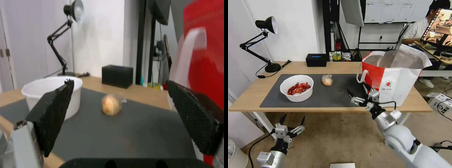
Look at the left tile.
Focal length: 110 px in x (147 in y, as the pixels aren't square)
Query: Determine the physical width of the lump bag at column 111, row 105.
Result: Roughly 3.4 inches.
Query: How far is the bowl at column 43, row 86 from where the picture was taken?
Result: I'd estimate 21.0 inches.
